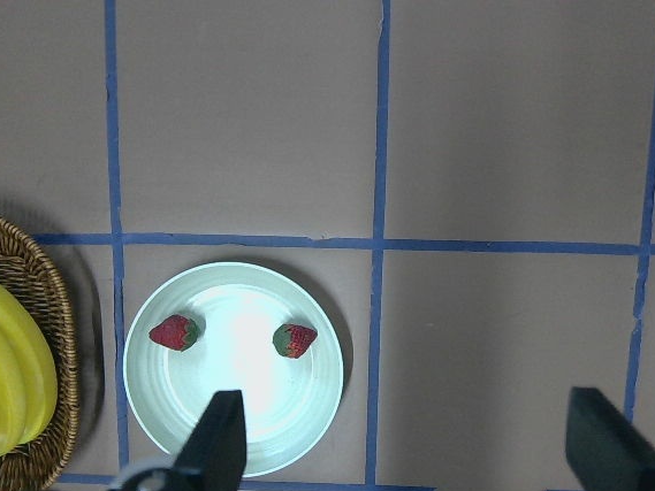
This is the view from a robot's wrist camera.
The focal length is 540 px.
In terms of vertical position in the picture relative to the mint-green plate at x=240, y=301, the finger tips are further down.
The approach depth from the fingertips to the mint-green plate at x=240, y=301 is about 32.4 cm.
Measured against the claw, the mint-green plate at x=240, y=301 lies left.
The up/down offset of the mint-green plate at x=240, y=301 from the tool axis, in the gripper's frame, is 5.5 cm down.
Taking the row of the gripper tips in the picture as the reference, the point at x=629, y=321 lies above it.
